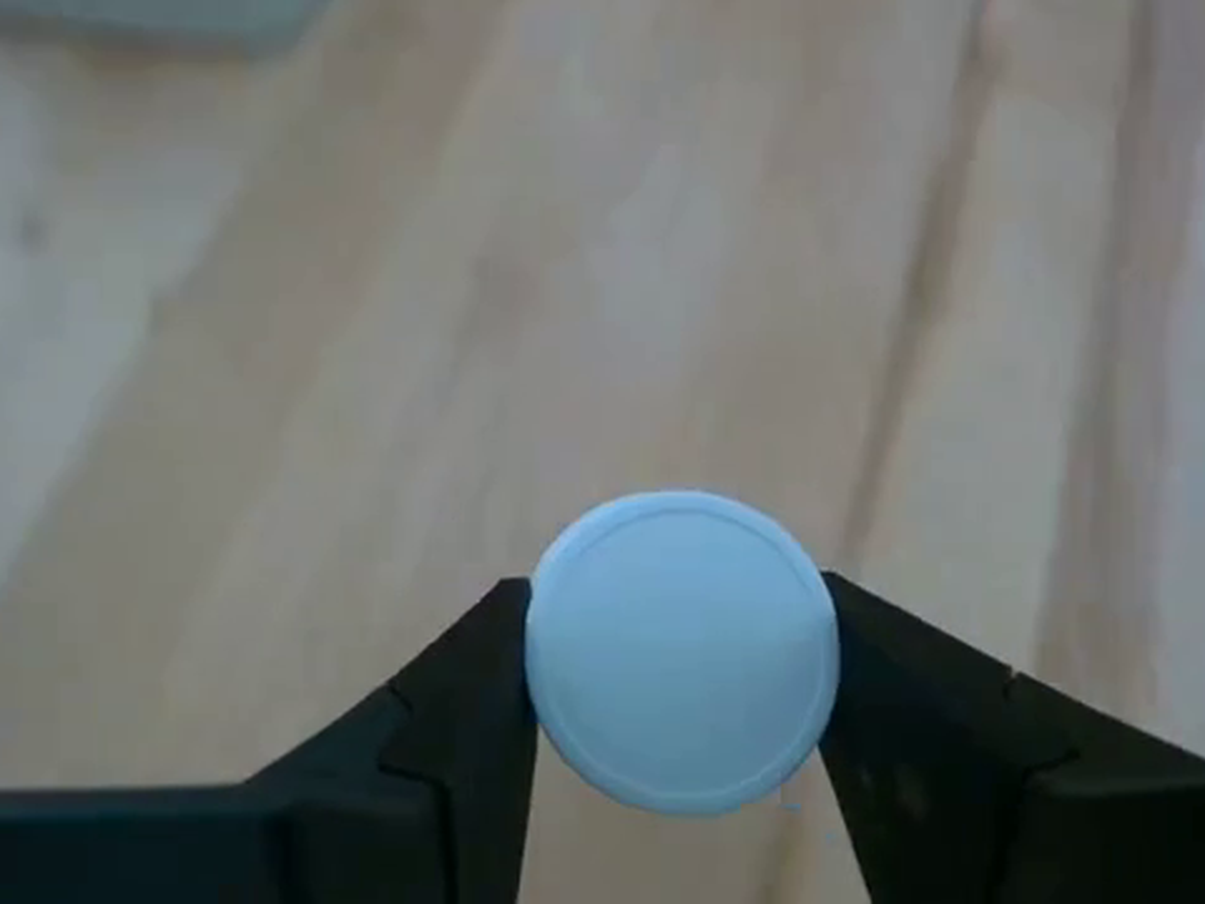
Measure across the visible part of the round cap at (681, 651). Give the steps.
Actual span ≈ 3.5 cm
Opposite edges: (681, 493), (681, 812)
Apparent span = 812 - 493 = 319 px
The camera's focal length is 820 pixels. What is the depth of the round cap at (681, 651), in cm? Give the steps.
Depth = focal length × actual span / apparent span = 820 × 3.5 / 319 = 9.0 cm
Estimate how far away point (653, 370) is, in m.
0.213
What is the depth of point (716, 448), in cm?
20.5
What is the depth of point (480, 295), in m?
0.223
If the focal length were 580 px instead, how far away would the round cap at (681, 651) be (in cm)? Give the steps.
Depth = focal length × actual span / apparent span = 580 × 3.5 / 319 = 6.4 cm
